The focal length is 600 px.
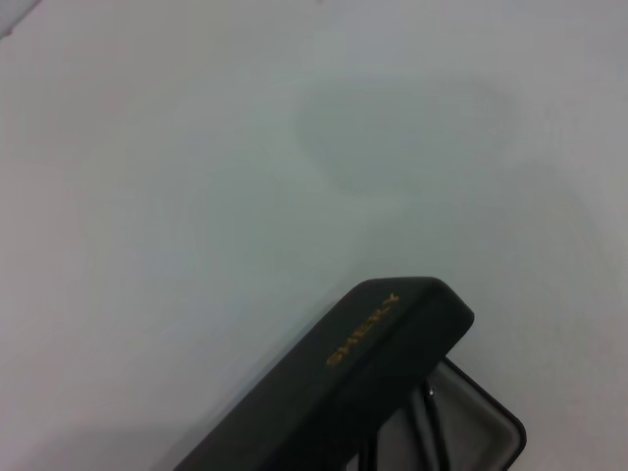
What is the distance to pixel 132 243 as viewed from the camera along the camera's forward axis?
265mm

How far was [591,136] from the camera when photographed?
27.2cm

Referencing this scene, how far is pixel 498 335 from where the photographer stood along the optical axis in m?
0.24

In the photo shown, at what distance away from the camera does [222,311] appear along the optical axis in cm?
25.0

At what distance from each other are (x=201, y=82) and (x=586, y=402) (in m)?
0.22

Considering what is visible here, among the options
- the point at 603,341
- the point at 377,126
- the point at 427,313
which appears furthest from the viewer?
the point at 377,126

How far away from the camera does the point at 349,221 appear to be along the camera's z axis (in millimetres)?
263

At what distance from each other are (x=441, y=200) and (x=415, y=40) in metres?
0.09

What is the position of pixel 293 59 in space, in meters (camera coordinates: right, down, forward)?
(-0.007, -0.089, 0.300)

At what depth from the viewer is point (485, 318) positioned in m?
0.24

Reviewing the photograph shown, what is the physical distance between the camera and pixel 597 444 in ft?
0.73

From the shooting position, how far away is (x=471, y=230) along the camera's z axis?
0.26 m

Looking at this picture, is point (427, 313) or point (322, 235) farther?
point (322, 235)

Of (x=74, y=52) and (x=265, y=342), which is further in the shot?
(x=74, y=52)

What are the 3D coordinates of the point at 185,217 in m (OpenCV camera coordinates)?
(-0.055, -0.009, 0.269)

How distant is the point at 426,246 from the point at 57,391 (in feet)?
0.53

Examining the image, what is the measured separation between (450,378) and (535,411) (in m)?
0.03

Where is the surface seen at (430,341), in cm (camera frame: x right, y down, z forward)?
(3.5, 3.0, 17.2)

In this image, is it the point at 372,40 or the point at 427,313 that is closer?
the point at 427,313

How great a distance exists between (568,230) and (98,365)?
8.00 inches

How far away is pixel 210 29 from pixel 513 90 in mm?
154

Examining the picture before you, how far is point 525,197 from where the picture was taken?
0.26 meters

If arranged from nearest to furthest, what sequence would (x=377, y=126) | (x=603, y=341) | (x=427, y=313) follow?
(x=427, y=313) → (x=603, y=341) → (x=377, y=126)
